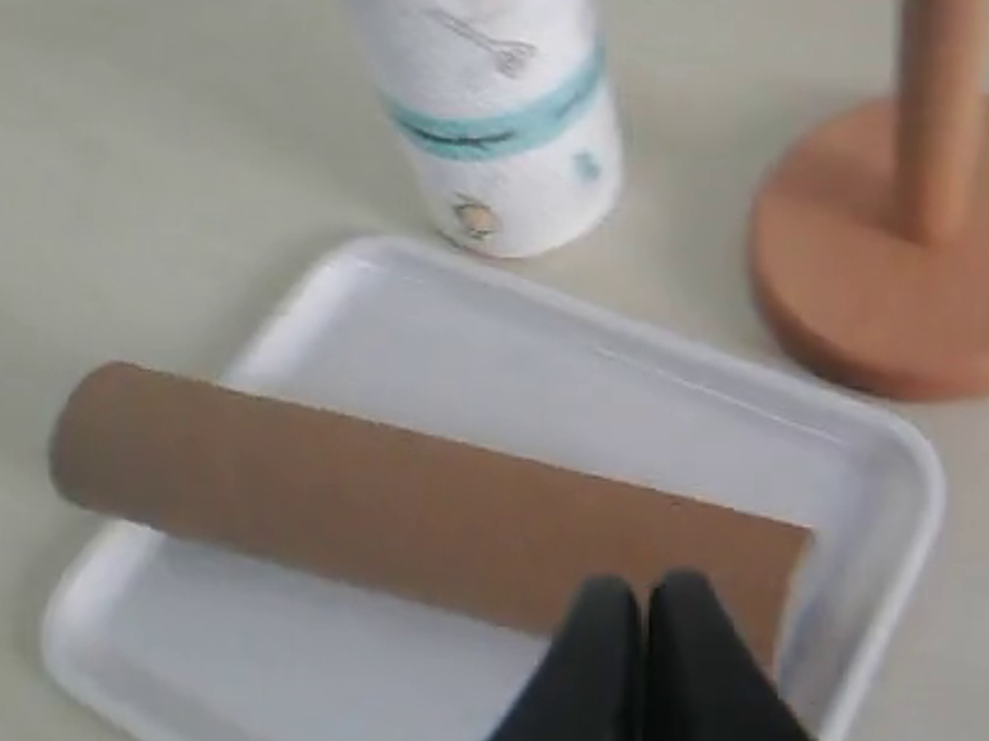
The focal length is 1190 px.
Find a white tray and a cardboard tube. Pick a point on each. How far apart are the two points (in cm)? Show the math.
White tray: at (324, 703), depth ≈ 38.3 cm
Cardboard tube: at (448, 525), depth ≈ 35.4 cm
Gap in the image plane ≈ 7.5 cm
Depth gap = 38.3 - 35.4 = 2.9 cm
Straight-line distance = sqrt(gap in the image plane^2 + depth gap^2) = sqrt(7.5^2 + 2.9^2) = 8.0 cm
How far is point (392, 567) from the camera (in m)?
0.359
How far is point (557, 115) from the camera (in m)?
0.416
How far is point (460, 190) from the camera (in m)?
0.440
